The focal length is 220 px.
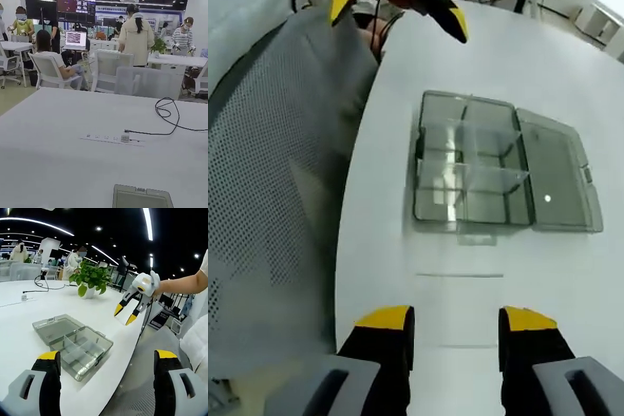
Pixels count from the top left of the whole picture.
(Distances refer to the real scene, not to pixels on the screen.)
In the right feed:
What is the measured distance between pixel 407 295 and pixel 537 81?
441mm

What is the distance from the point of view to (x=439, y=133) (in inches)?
9.54

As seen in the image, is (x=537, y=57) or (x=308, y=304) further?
(x=537, y=57)

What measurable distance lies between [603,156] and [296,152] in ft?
1.552

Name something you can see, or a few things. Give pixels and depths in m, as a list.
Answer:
- open box (436, 205): 0.246 m
- tabletop (541, 298): 0.210 m

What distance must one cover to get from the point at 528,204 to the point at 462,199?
2.95 inches

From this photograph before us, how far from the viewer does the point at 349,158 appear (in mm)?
289

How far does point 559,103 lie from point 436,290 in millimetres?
393

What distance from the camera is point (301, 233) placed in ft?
0.683

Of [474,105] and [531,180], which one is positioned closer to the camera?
[531,180]

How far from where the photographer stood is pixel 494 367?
0.184m

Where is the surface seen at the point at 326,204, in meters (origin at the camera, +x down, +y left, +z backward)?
(-0.004, 0.104, -0.245)

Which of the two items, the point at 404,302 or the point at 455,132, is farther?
the point at 455,132

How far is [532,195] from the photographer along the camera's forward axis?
0.204m

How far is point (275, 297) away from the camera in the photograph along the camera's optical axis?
15.6 centimetres

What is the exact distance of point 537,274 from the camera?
0.723ft

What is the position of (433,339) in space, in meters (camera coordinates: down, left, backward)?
(0.132, -0.012, -0.197)

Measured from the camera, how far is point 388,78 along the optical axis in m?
0.321
